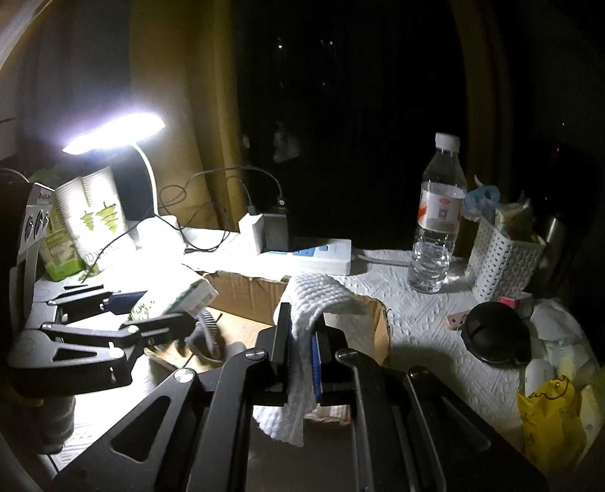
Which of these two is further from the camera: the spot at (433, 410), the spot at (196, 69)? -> That's the spot at (196, 69).
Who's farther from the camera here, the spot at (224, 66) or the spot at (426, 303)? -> The spot at (224, 66) is deeper.
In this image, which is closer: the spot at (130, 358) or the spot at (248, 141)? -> That's the spot at (130, 358).
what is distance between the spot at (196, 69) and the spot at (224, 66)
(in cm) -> 8cm
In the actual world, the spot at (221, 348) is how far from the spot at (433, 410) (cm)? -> Around 25cm.
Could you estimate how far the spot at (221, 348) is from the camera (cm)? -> About 24cm from the camera.
